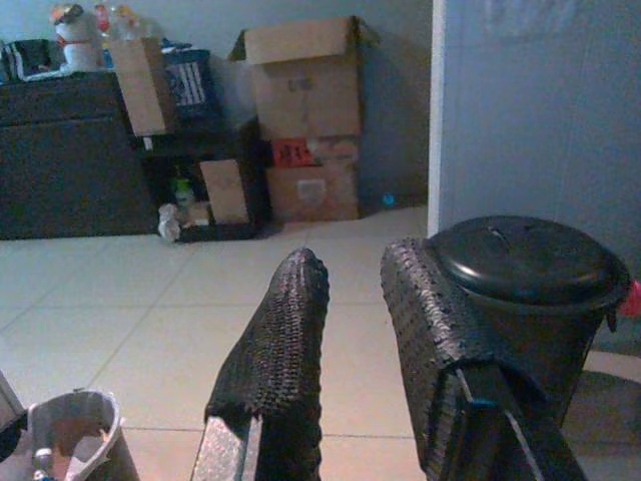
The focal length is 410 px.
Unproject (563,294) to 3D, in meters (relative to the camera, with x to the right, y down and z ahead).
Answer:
(0.418, 0.095, 0.710)

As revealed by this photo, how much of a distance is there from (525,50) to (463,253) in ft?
1.690

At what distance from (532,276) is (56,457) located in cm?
97.7

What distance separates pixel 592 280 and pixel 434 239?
313 mm

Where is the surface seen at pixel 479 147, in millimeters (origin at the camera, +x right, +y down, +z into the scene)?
(401, -237, 1052)

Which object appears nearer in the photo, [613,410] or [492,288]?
[492,288]

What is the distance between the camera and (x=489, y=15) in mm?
922

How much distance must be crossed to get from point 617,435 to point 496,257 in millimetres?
534

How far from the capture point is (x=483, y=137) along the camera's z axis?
1.041m

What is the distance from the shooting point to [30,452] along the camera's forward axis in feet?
2.575

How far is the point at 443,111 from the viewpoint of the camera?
3.364 ft

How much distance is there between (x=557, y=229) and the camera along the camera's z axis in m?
0.861

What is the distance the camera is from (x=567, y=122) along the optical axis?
3.299 feet

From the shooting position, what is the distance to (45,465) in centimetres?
78.3

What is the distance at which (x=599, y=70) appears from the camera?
3.115 ft

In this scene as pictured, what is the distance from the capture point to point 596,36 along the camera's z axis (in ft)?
3.019

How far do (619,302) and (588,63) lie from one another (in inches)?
22.75

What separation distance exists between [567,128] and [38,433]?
4.467 ft

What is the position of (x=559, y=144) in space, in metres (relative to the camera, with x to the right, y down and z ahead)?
(0.597, -0.240, 1.030)

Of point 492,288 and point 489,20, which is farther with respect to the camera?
point 489,20
